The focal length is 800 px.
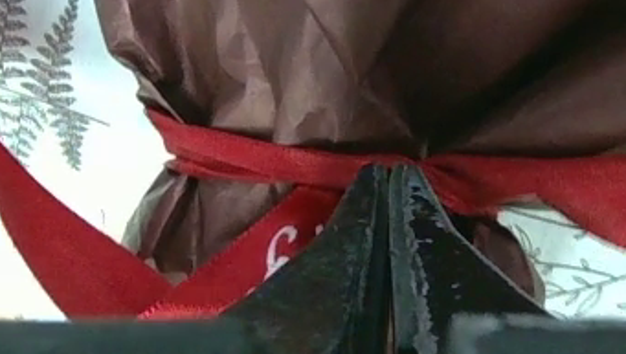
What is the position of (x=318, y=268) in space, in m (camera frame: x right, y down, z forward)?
(0.001, 0.011, 0.096)

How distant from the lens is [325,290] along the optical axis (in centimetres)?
8.8

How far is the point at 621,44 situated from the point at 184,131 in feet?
0.278

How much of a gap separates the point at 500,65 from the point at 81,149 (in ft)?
0.413

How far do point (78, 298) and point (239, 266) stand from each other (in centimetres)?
4.2

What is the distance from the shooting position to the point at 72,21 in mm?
213

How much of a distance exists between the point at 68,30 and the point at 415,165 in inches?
4.61

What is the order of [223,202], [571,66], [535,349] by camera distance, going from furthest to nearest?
1. [223,202]
2. [571,66]
3. [535,349]

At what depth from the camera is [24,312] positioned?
0.237 meters

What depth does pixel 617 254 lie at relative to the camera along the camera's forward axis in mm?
180

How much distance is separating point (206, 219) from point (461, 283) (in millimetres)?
87

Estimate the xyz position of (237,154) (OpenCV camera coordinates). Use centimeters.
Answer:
(-1.4, -0.4, 15.4)

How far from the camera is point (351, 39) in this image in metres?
0.130

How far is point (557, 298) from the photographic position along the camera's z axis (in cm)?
18.7

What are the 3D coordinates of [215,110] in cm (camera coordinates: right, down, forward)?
(-1.8, -1.3, 15.7)

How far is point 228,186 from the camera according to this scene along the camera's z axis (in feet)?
0.538

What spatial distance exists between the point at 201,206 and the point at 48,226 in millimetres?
37

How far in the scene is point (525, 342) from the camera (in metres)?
0.033

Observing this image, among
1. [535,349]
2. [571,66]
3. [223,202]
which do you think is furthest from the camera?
[223,202]

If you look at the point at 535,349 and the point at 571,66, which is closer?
the point at 535,349

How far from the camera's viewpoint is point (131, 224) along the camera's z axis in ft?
0.691
